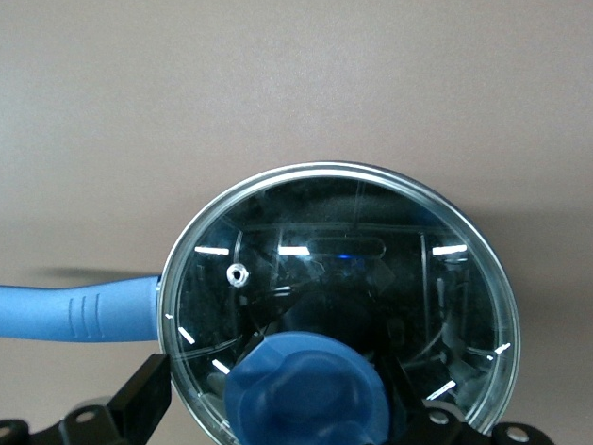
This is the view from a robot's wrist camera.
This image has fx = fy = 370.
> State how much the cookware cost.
I can't tell its price from a photo.
> Give me the depth of the blue lid knob at 310,391.
Roughly 0.124 meters
> How far does pixel 144,422 lie from the point of view of this shot?
Roughly 0.125 meters
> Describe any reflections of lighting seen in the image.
Several bright white glints on glass
> Is pixel 207,88 or pixel 21,385 the nearer one?
Pixel 207,88
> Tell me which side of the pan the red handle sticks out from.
Left side, but the handle is blue
> Determine whether pixel 474,82 or pixel 247,239 is closer to the camera.
Pixel 247,239
